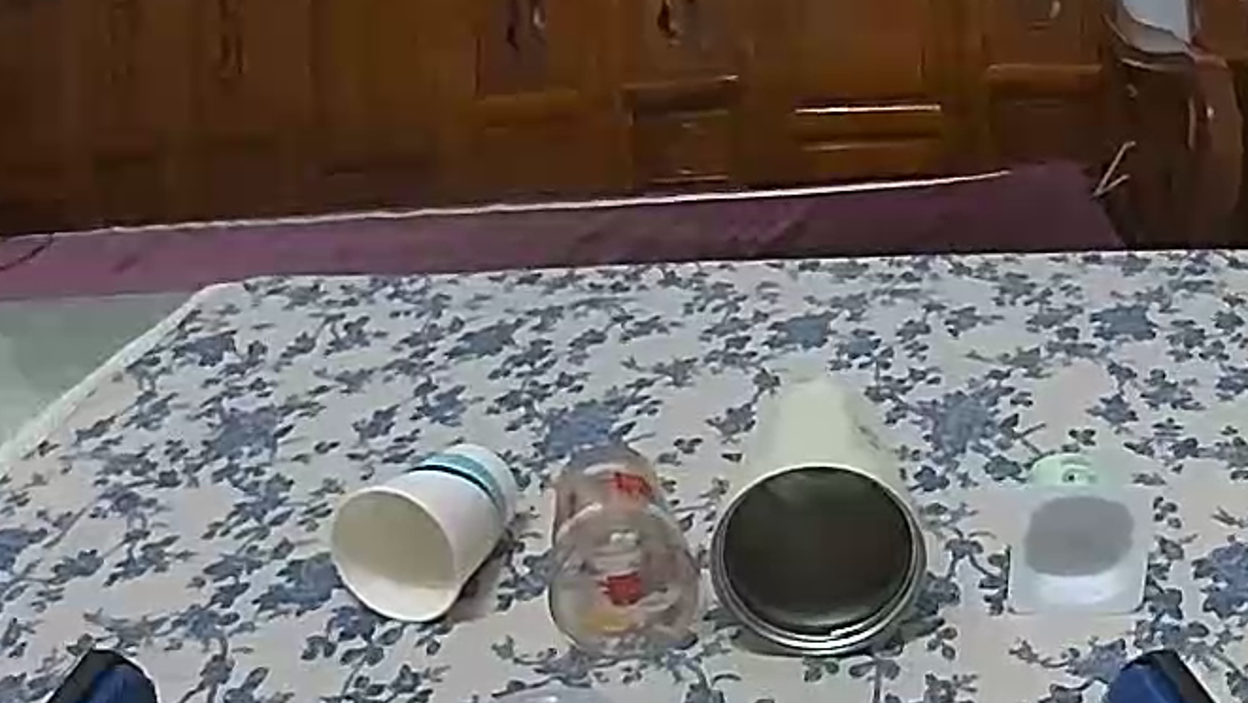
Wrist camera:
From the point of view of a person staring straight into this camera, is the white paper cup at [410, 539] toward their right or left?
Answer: right
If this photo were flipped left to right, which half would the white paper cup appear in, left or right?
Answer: right
